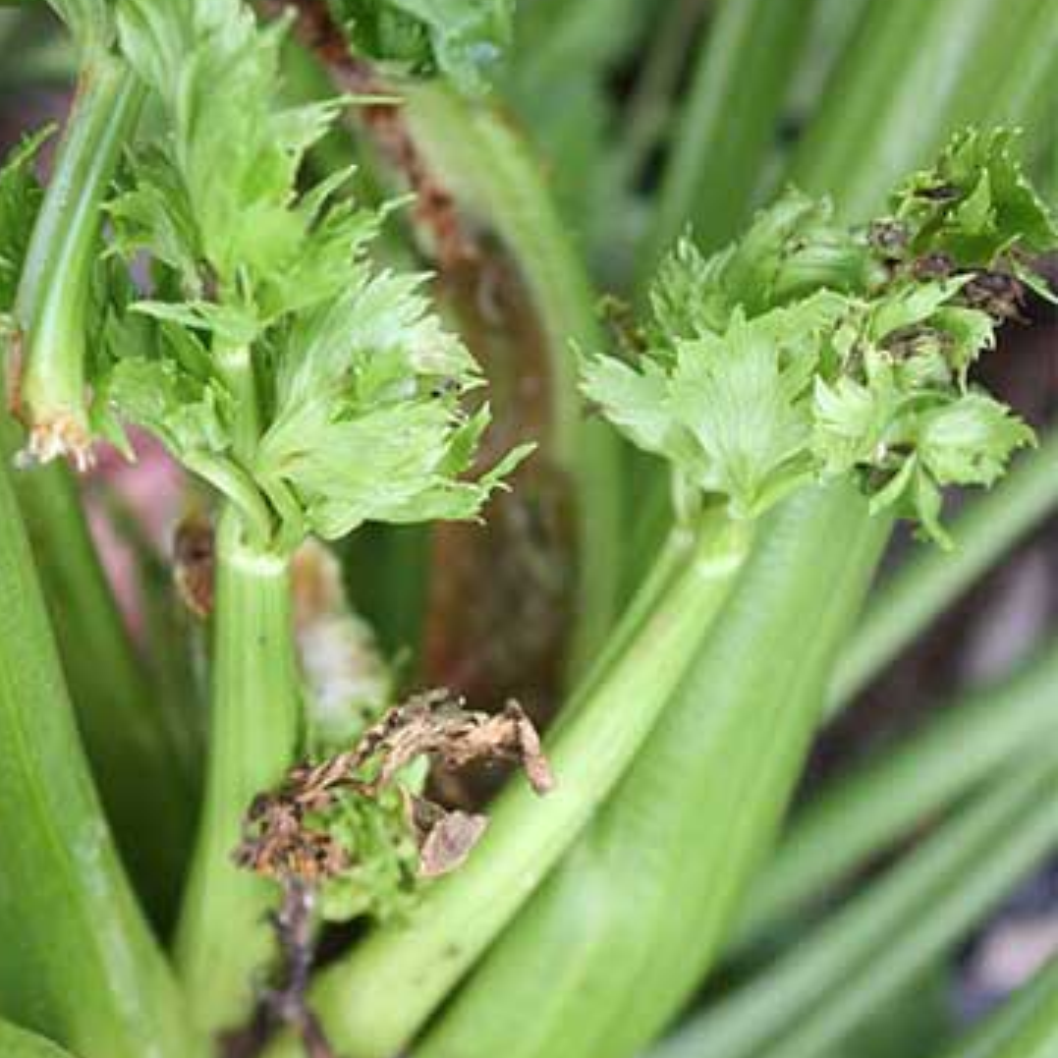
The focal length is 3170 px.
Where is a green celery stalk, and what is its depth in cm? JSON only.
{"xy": [587, 944], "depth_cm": 30.6}
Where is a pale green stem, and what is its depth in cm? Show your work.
Position in the image: (237, 747)
Opposite edges: (213, 1035), (249, 352)
Apparent size = sqrt((249 - 213)^2 + (1035 - 352)^2) = 684 px
Physical size ≈ 5.9 cm
Distance from the camera = focal length * physical size / apparent size = 3170 * 5.9 / 684 = 27.3 cm
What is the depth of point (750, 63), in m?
0.360
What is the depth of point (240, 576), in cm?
26.0
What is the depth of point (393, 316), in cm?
24.3
